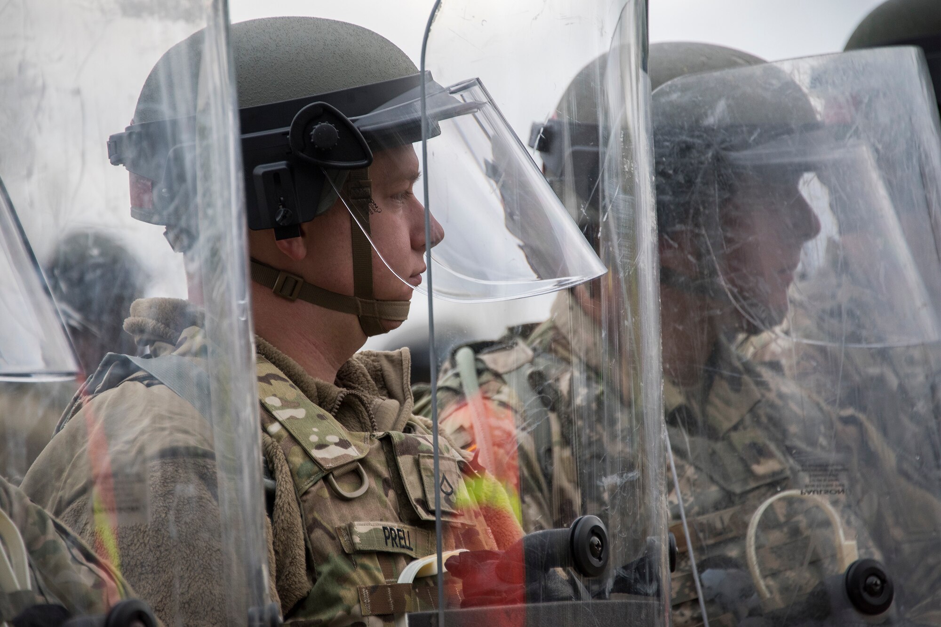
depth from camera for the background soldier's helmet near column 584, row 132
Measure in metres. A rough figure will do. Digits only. 1.3
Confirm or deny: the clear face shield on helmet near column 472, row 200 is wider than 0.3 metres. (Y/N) N
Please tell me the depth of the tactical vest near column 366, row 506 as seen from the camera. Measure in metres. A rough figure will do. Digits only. 1.5
